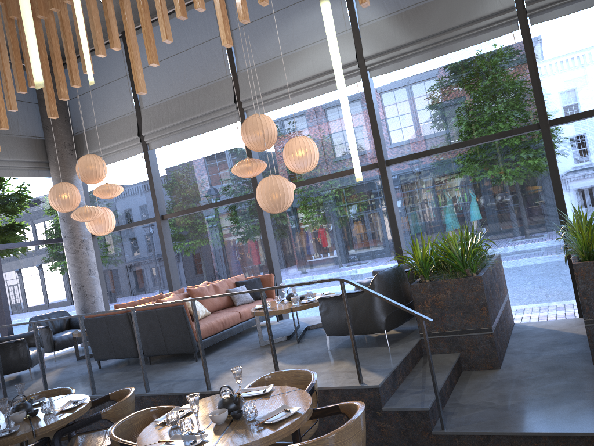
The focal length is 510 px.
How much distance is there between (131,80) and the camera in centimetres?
907

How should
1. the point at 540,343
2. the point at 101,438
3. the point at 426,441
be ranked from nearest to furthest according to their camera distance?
1. the point at 426,441
2. the point at 101,438
3. the point at 540,343

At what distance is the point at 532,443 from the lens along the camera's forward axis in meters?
3.49

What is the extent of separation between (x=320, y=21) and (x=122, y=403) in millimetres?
5732

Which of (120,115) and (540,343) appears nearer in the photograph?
(540,343)

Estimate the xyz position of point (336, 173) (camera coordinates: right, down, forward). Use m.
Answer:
(0.57, -0.72, 7.49)

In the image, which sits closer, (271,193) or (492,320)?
(492,320)

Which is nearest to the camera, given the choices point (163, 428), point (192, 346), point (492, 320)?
point (163, 428)

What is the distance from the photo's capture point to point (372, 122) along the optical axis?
715cm

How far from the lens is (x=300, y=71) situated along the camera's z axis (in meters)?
7.56

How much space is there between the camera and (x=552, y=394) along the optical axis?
13.3 ft

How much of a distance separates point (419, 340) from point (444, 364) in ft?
1.43

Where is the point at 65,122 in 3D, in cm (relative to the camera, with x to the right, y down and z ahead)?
(-428, -186, 950)

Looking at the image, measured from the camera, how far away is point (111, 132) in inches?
369

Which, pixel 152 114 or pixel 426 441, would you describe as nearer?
pixel 426 441

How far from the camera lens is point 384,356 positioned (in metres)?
4.72

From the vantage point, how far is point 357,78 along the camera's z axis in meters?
7.24

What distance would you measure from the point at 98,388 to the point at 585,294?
499cm

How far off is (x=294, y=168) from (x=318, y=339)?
2135 mm

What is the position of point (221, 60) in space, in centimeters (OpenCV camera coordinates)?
(-121, -260, 822)

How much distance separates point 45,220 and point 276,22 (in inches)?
1342

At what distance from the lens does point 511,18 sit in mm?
6281

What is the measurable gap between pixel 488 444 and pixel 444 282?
5.67 feet
